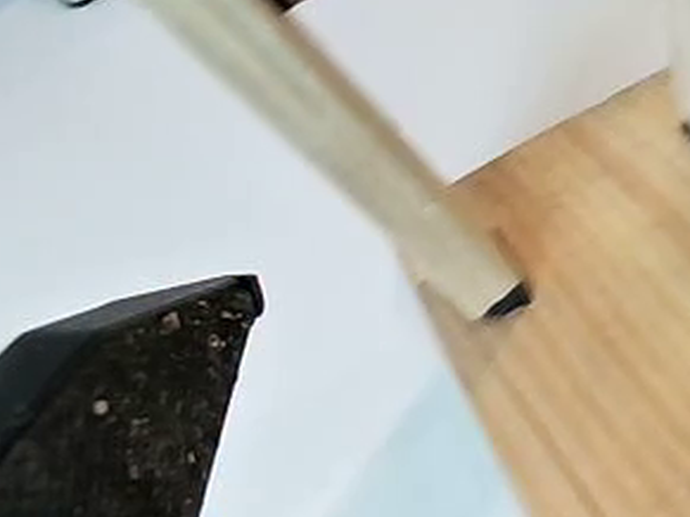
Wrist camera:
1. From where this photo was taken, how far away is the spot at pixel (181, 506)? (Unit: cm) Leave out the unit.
8.5
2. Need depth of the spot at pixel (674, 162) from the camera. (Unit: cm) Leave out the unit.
23.7
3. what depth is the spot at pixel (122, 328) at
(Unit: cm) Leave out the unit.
7.8
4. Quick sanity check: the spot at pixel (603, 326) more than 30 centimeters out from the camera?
Nope.
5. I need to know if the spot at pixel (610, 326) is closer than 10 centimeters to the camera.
Nope.
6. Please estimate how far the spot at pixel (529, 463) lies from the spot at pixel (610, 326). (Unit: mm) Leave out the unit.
48
